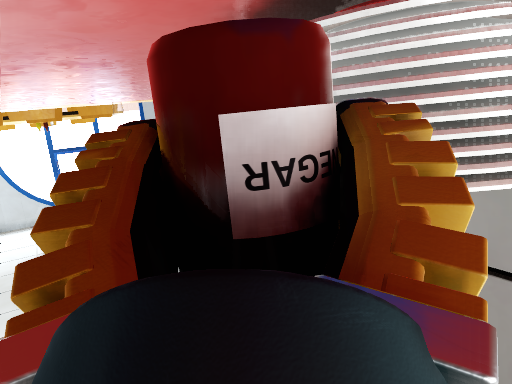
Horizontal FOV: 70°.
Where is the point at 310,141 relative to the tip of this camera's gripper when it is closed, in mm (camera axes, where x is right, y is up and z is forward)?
(14, 4, -30)

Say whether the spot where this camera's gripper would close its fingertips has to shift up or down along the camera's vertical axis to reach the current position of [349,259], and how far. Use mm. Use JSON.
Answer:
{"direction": "down", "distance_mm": 21}

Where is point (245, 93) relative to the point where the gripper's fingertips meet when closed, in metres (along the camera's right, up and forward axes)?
(-0.001, 0.014, -0.036)

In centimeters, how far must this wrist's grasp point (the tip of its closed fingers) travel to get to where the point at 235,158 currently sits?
3.4

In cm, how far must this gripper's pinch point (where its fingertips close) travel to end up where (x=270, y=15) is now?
21.0

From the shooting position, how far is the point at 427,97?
0.663ft

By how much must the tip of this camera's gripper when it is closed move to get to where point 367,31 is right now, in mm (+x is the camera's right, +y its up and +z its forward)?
(65, 84, 89)

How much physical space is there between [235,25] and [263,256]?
0.177ft

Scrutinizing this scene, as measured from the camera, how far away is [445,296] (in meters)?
0.059

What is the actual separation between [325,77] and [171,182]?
0.049 meters

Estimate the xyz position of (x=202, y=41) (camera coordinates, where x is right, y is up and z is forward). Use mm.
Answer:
(-12, 33, 80)

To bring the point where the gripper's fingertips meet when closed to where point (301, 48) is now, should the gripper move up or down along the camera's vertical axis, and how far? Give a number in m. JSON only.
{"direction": "up", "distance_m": 0.026}

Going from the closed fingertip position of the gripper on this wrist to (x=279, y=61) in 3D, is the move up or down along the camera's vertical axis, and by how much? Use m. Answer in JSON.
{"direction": "up", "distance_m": 0.022}

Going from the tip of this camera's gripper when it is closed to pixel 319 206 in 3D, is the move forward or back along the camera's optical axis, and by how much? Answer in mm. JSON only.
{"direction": "back", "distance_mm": 25}

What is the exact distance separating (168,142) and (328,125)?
4.1 cm

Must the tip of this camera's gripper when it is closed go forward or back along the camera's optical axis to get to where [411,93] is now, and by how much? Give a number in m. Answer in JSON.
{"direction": "forward", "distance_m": 0.092}

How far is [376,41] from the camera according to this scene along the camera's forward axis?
0.731 ft

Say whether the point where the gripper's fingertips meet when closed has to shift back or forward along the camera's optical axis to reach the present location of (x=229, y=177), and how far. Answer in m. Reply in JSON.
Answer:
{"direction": "back", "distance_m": 0.033}

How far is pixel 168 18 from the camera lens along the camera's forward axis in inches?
10.33

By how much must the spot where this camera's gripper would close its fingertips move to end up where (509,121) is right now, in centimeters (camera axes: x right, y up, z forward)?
(14.5, 3.2, 8.8)
